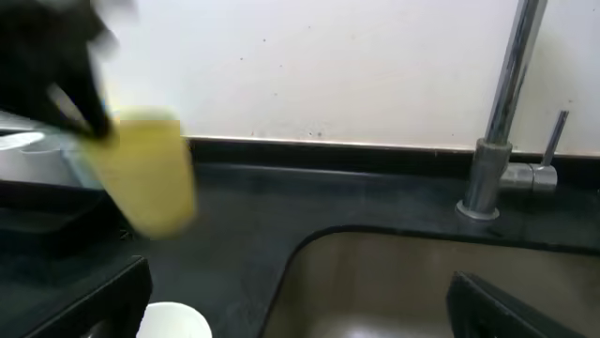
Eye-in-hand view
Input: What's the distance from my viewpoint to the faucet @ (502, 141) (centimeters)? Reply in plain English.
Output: About 34.2 cm from the camera.
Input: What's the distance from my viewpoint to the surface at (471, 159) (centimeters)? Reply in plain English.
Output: About 45.7 cm from the camera.
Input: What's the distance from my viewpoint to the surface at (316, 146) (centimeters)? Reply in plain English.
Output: About 50.1 cm from the camera.
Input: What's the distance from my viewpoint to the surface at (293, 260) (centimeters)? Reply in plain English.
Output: About 33.3 cm from the camera.
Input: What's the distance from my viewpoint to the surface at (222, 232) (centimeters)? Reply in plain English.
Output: About 37.5 cm from the camera.
